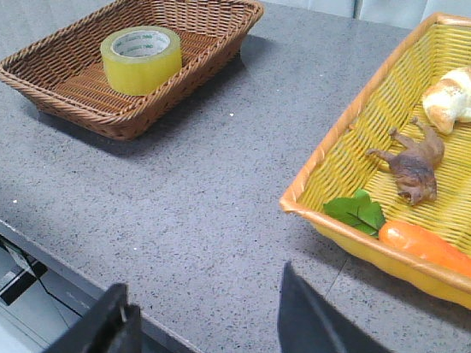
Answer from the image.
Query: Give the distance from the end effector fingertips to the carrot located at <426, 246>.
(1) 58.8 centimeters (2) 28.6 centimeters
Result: (2) 28.6 centimeters
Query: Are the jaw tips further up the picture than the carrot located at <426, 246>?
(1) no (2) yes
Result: (1) no
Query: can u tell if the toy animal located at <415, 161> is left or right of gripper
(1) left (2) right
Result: (2) right
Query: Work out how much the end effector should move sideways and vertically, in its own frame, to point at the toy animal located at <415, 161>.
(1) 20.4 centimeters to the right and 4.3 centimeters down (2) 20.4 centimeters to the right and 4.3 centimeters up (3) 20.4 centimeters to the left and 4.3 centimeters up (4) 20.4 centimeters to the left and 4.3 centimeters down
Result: (1) 20.4 centimeters to the right and 4.3 centimeters down
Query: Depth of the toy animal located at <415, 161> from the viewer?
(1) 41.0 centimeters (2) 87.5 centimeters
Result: (1) 41.0 centimeters
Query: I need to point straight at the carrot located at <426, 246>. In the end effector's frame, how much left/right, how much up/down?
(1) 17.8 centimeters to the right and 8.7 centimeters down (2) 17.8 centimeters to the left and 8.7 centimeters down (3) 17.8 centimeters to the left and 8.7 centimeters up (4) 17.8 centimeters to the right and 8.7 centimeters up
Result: (1) 17.8 centimeters to the right and 8.7 centimeters down
